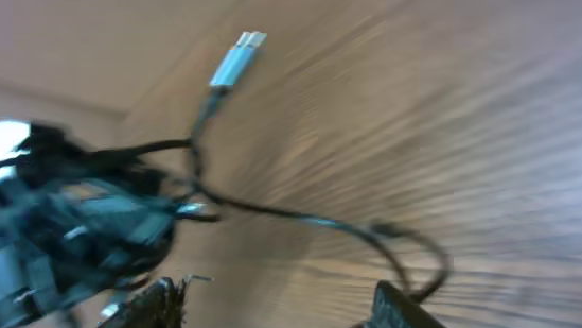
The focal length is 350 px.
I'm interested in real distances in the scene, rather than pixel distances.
(1) How far apart, point to point, are the spot at (x=565, y=122) and the spot at (x=488, y=225)? Tell me briefly.
Solution: About 7.4 centimetres, straight-line.
(2) Distance from the silver plug at (x=236, y=58) to the spot at (x=370, y=20)? Tell me briefly.
Solution: Best guess: 22.6 centimetres.
(3) how far away is the silver plug at (x=236, y=58) from the camera in this shot
Answer in a sentence.
Solution: I'd estimate 48.6 centimetres.
(4) Which is closer: the spot at (x=488, y=225), the spot at (x=370, y=20)? Answer in a sentence.
Solution: That would be the spot at (x=488, y=225).
(5) From the camera's point of view, is the spot at (x=539, y=263) or the spot at (x=269, y=7) farther away? Tell me briefly.
Solution: The spot at (x=269, y=7).
(6) Which is nearer to the camera, would you say: the spot at (x=531, y=220) or the spot at (x=133, y=103)? Answer in a sentence.
Solution: I'd say the spot at (x=531, y=220).
(7) What's the straight distance from the spot at (x=531, y=220) over to the spot at (x=539, y=263)? Tell me briefly.
Solution: Close to 2.5 centimetres.
(8) The spot at (x=269, y=7) is how far from the spot at (x=133, y=103)? Tell me briefly.
Solution: 51.9 centimetres or so.
